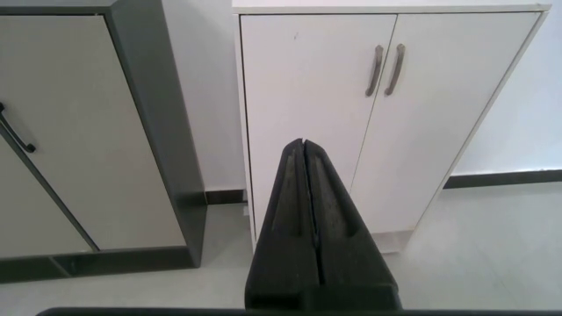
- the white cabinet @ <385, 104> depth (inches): 24.5
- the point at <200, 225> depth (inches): 42.5
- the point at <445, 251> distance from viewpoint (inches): 42.7
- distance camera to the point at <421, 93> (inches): 24.0
